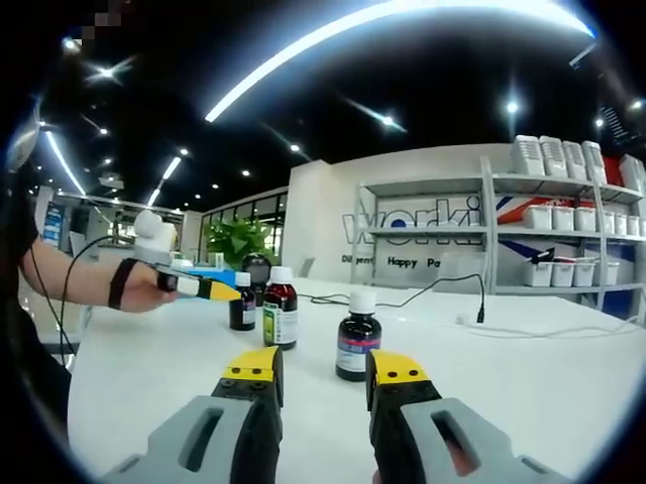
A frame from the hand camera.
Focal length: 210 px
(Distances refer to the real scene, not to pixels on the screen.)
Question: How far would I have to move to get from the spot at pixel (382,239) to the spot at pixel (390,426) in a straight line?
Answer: 113.5 inches

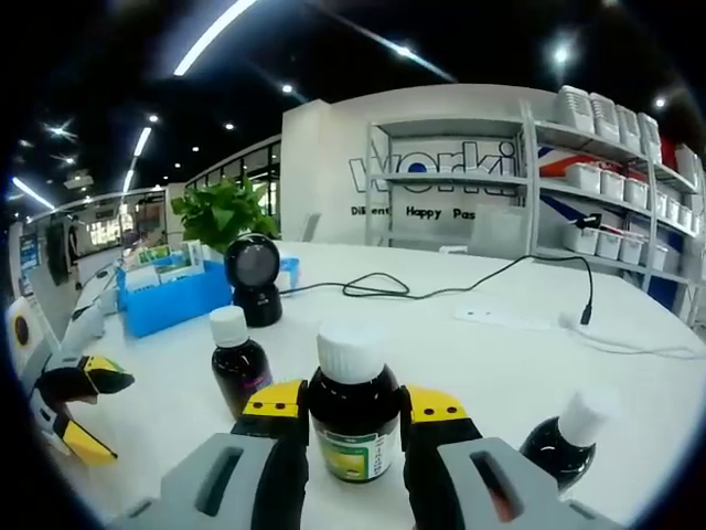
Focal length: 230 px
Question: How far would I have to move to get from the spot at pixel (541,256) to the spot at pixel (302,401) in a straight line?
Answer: 81.9 inches

